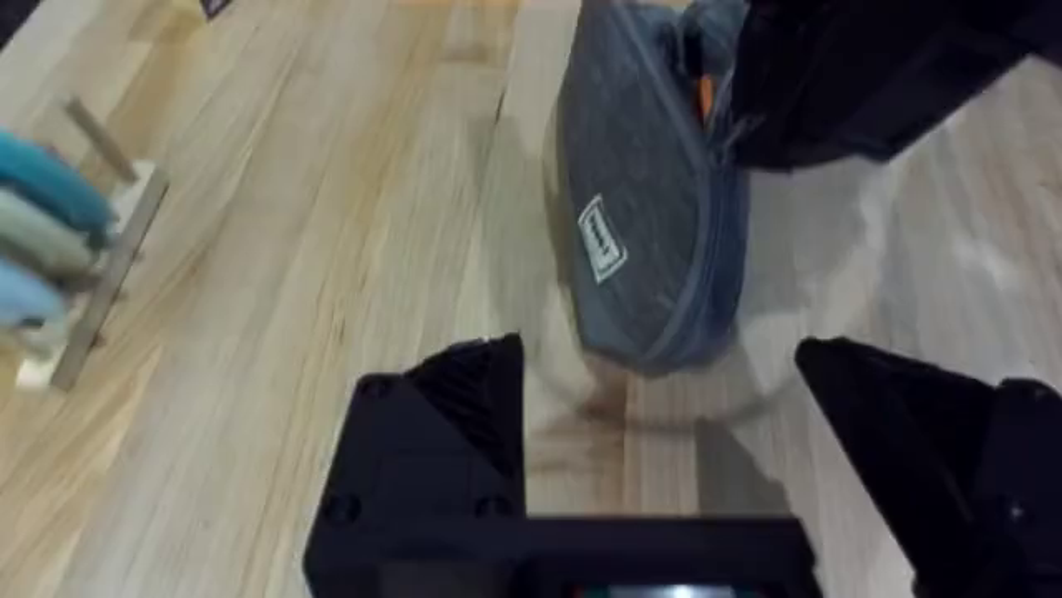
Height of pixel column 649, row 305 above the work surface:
50 mm
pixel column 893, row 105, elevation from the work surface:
156 mm
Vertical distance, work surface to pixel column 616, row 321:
29 mm
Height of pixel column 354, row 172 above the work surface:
0 mm
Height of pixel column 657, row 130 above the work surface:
88 mm
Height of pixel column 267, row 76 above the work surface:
0 mm
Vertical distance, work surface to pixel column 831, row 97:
150 mm
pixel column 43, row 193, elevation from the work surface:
71 mm
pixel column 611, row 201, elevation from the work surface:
55 mm
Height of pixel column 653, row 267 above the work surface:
60 mm
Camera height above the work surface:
281 mm
